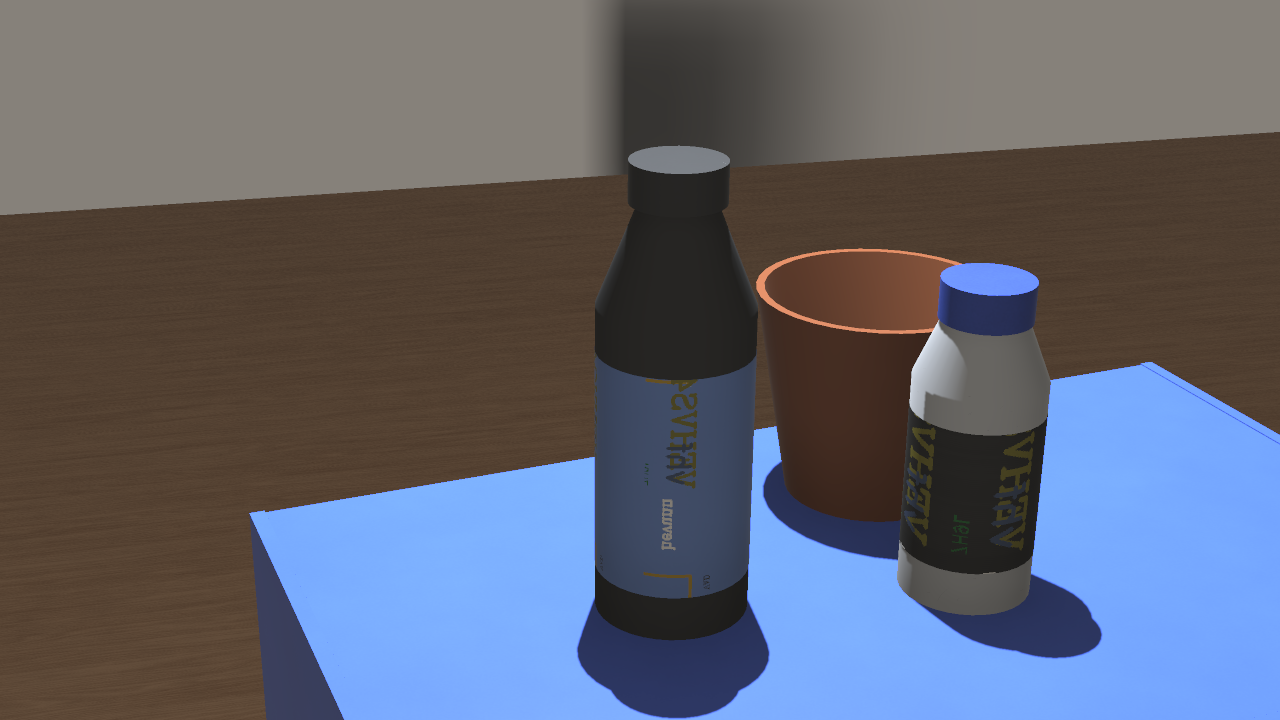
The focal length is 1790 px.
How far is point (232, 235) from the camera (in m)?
5.046
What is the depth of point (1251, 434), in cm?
70.6
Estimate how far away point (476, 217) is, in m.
5.219
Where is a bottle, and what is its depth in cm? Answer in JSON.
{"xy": [674, 405], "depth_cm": 52.8}
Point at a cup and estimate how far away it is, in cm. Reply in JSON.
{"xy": [846, 371], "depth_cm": 60.4}
